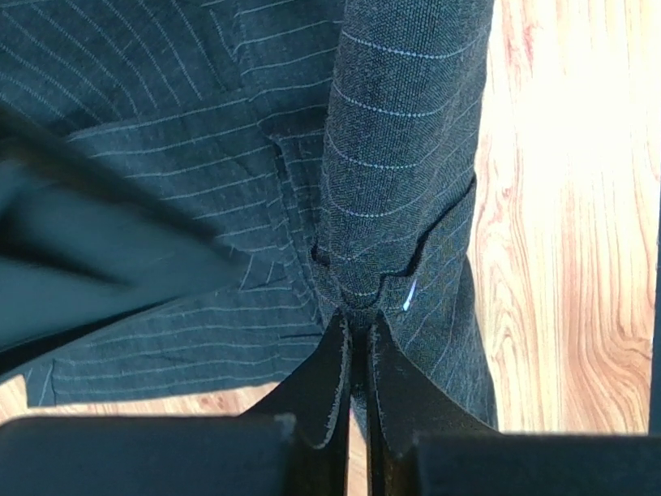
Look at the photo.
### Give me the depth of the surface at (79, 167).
0.152 metres

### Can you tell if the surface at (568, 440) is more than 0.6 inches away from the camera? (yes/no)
yes

